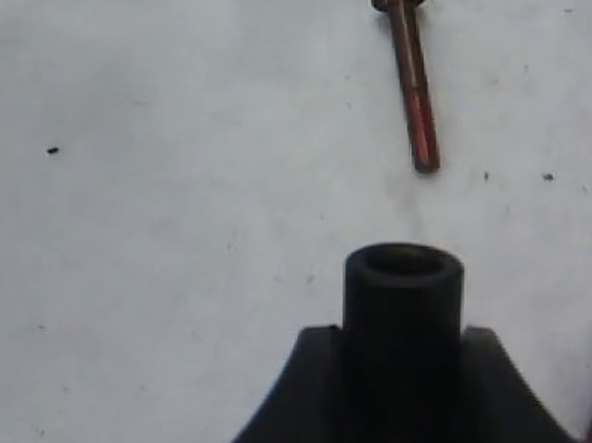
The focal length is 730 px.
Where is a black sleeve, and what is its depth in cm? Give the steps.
Pixel: (403, 322)
Edge pixels: (342, 368), (459, 372)
Span in the image = sqrt((459 - 342)^2 + (372 - 368)^2) = 117 px
True span ≈ 1.8 cm
Depth = focal length * true span / span in the image = 730 * 1.8 / 117 = 11.2 cm
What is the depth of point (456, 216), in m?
0.255
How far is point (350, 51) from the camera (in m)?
0.270
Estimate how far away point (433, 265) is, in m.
0.116
